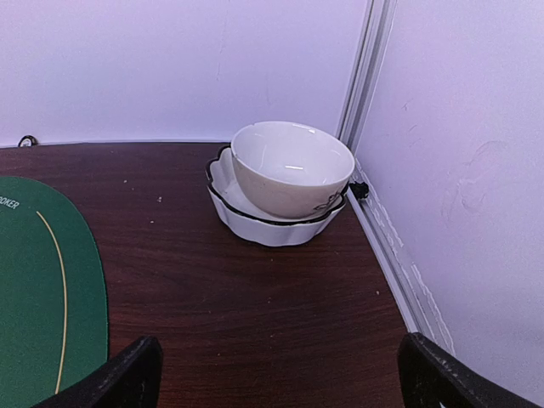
Give me the fingertip distance to the scalloped white dish at (272, 225).
[a] 9.7 cm [b] 14.5 cm [c] 32.1 cm [d] 21.6 cm

b

How far should I advance the hand so its fingertips are level with the wall rail at (388, 246)?
[a] 19.8 cm [b] 35.0 cm

a

Measure how far the white bowl at (291, 168) is from the gripper's fingertips.
[a] 23.9 cm [b] 103.5 cm [c] 49.7 cm

a

